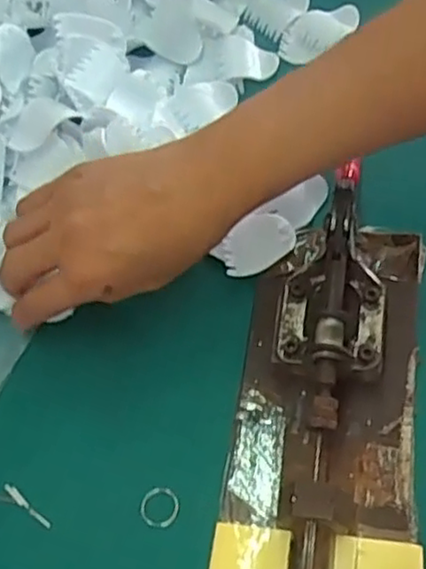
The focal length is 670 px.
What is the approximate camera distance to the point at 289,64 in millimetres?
491

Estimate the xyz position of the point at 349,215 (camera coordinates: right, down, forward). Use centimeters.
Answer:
(7.5, -3.7, 36.8)

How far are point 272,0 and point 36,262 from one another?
0.930ft

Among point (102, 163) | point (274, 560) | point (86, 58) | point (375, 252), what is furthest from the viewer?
point (86, 58)

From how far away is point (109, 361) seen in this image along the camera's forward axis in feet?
1.422

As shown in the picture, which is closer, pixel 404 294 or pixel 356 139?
pixel 356 139

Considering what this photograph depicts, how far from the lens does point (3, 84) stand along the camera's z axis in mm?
490

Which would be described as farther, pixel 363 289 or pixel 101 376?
pixel 101 376

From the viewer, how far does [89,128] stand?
1.459 ft

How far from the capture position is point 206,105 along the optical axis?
0.468 m

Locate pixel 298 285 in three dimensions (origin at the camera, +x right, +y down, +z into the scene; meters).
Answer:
(0.048, 0.001, 0.379)

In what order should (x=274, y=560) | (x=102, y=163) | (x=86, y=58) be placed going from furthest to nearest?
(x=86, y=58), (x=102, y=163), (x=274, y=560)

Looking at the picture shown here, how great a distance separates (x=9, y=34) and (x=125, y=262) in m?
0.223

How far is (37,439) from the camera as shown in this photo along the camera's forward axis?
0.417m

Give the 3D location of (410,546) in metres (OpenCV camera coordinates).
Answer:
(0.100, 0.133, 0.329)

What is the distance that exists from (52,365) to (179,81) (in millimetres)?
221

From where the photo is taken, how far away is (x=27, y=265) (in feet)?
1.256

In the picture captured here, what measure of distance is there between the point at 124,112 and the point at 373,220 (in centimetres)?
17.8

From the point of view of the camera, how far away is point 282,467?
36.0 centimetres

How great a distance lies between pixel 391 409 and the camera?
14.28 inches

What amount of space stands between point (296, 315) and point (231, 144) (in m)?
0.100

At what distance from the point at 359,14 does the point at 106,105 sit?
19.8cm
